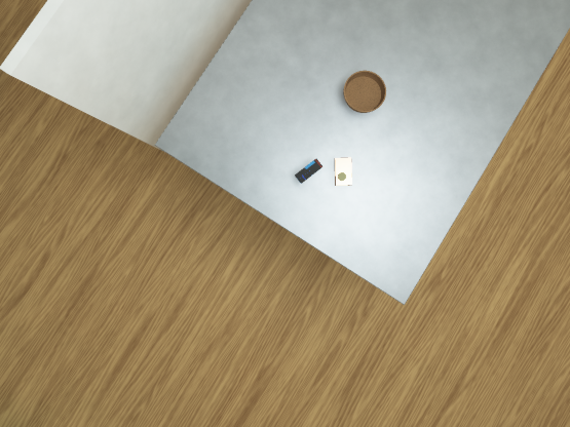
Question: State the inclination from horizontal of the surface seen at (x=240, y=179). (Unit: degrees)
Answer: 0°

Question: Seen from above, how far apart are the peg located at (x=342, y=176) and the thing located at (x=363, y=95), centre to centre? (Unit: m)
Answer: 0.228 metres

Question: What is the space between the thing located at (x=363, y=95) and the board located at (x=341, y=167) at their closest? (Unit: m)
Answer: 0.120 metres

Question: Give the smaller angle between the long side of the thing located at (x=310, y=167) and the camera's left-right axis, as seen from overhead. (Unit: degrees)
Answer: 38°

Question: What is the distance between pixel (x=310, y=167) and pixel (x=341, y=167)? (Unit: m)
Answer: 0.081 metres

